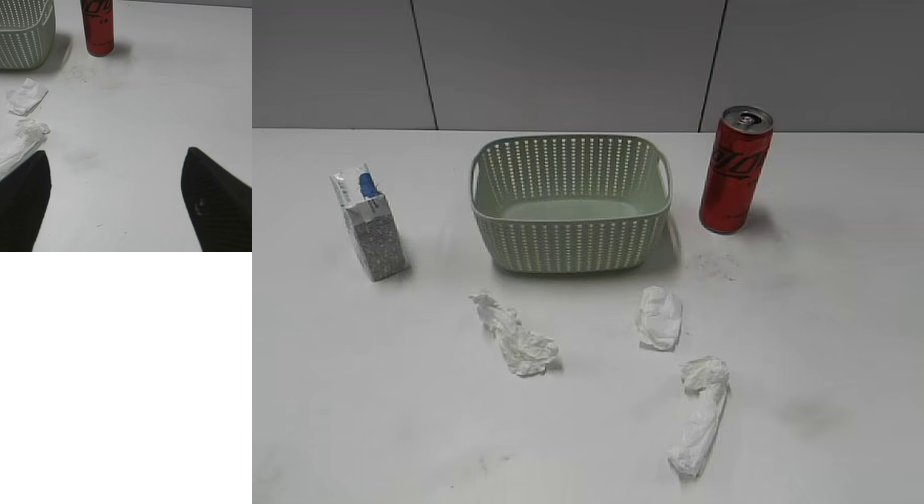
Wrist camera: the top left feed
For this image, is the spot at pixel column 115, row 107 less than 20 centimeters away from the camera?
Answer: no
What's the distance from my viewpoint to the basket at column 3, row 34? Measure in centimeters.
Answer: 39.5 centimeters
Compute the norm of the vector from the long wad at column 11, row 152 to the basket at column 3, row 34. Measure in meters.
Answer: 0.188 meters
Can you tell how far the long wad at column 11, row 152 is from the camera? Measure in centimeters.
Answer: 34.7 centimeters
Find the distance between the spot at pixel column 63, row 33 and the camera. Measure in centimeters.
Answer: 54.2 centimeters
